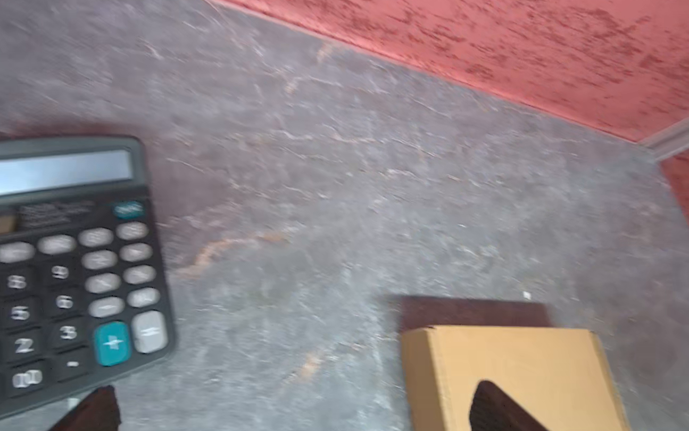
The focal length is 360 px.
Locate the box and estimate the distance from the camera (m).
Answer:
[522,380], 0.326 m

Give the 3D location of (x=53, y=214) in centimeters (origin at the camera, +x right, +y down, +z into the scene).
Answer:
(-18.2, 0.0, 20.1)

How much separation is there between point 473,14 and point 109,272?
488 mm

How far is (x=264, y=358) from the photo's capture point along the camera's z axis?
26.4 centimetres

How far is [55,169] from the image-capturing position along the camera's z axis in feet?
0.669

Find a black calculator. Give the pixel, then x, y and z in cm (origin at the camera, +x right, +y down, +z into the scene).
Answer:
(41,280), at (-17.9, 3.6, 19.1)

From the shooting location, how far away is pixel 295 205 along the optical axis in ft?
1.069

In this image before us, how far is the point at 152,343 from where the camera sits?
21.6 cm

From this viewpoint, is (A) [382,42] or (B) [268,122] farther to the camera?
(A) [382,42]

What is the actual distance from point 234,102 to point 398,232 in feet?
0.667

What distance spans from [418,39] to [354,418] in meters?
0.434

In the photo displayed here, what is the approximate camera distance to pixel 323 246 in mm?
326

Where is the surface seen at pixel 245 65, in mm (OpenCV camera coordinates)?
(-105, -147, 360)

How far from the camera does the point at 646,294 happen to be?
0.550 m

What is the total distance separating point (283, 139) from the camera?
1.144 ft

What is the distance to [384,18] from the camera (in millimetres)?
461

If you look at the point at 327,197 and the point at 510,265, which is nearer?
the point at 327,197

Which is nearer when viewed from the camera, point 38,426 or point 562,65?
point 38,426

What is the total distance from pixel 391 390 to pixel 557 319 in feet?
0.784
